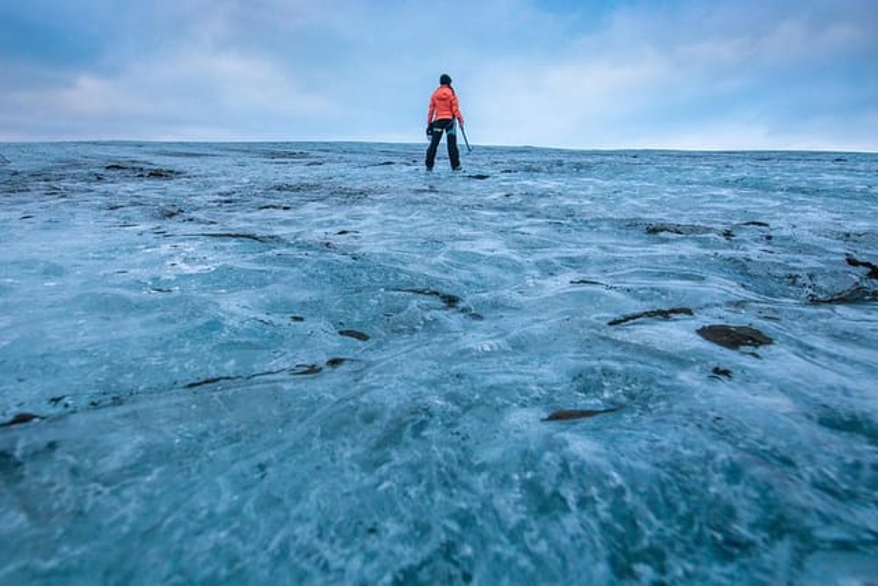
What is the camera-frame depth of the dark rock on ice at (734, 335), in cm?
243.2
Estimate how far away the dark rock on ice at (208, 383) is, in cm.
200.0
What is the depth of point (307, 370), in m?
2.123
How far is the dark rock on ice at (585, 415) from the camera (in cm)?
176.9
